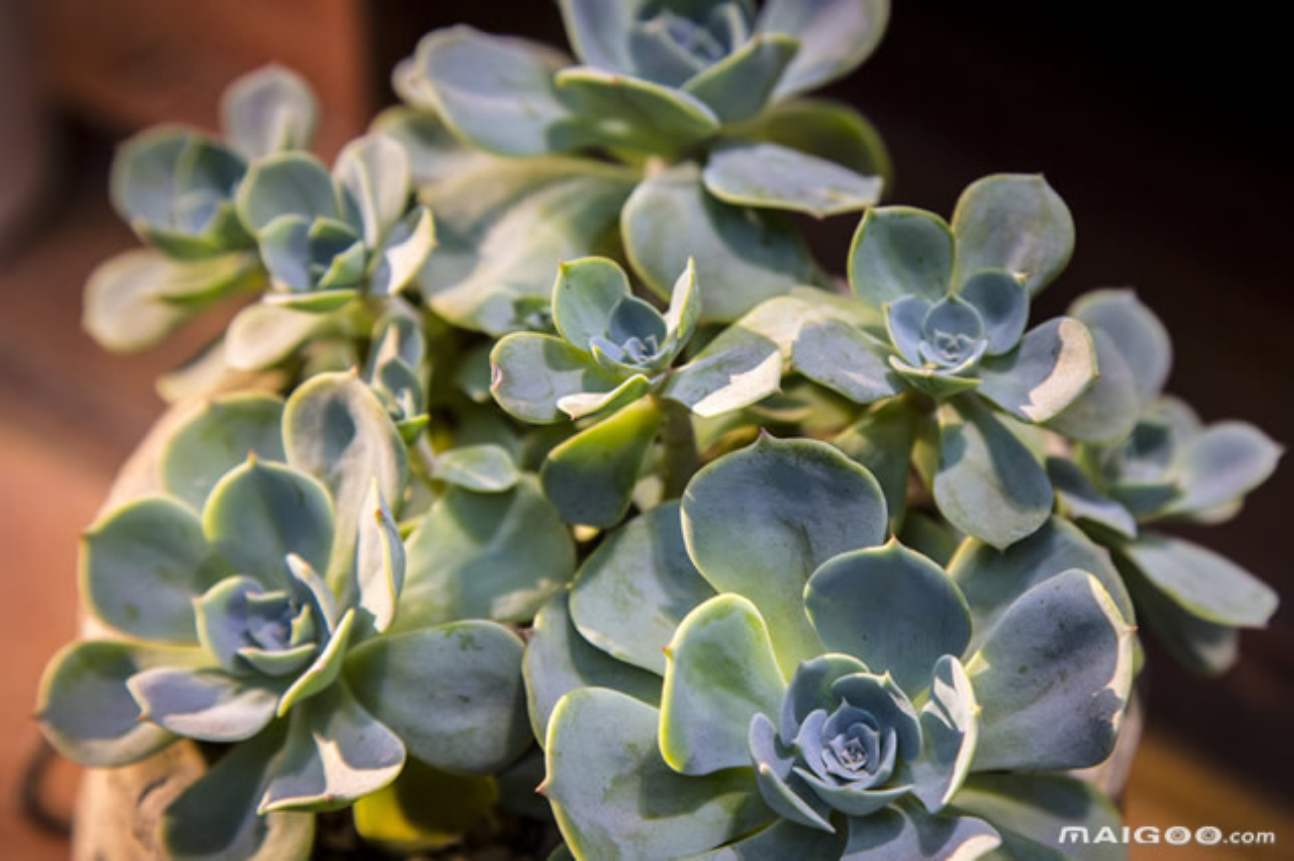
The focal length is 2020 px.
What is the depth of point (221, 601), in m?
0.35
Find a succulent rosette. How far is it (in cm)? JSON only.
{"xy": [1165, 490], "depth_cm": 37.8}
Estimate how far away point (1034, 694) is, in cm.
32.3
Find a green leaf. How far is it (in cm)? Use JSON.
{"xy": [779, 528], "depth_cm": 33.2}
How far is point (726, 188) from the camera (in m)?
0.37
